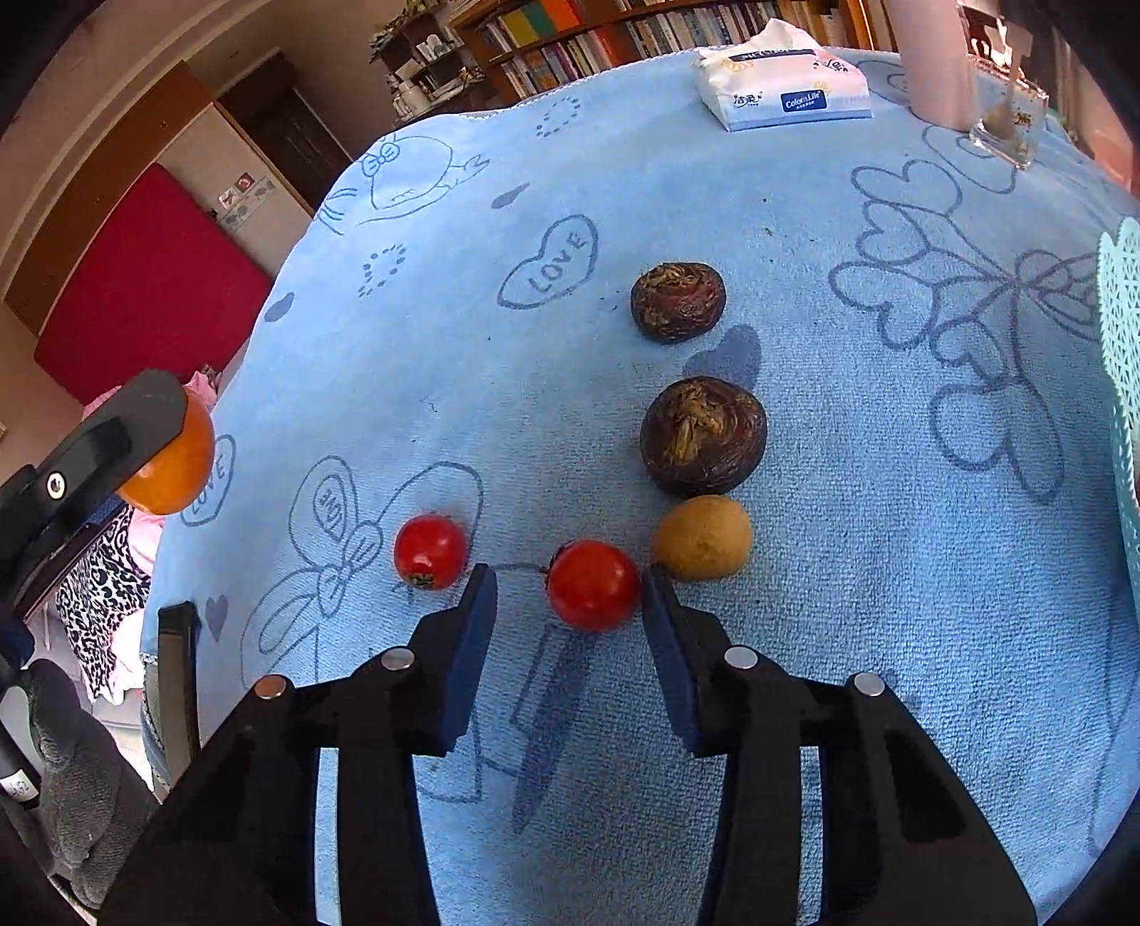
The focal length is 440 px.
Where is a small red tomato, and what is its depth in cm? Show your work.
Pixel: (591, 580)
Edges: (582, 630), (604, 543)
Apparent size = √((604 - 582)² + (630 - 543)²) = 90 px
Physical size ≈ 2.6 cm
Depth = focal length · physical size / apparent size = 440 · 2.6 / 90 = 12.7 cm
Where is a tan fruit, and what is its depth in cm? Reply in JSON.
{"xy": [702, 541], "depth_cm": 11.2}
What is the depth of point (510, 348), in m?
0.210
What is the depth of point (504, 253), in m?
0.257
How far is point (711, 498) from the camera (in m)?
0.118
